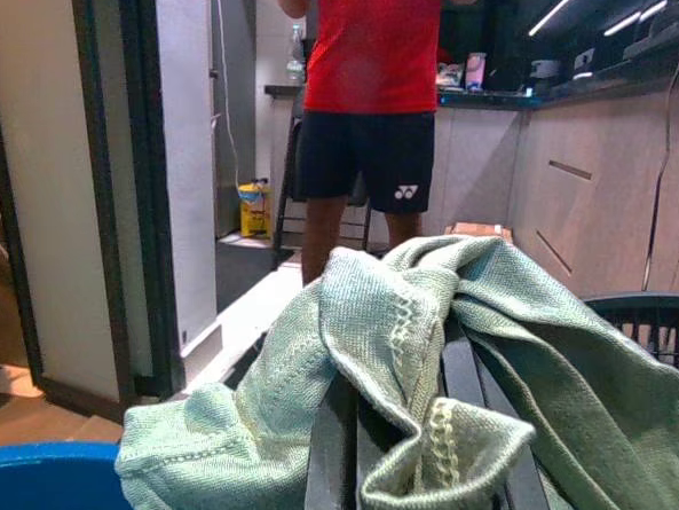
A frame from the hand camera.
the green knit at <417, 367>-pixel <498, 355> closer to camera: the green knit at <417, 367>
depth difference (pixel <320, 78> farther than pixel <624, 439>): 1072 mm
pixel <630, 243> vs pixel <234, 437> farther: pixel <630, 243>
pixel <142, 373> distance to camera: 1109 mm
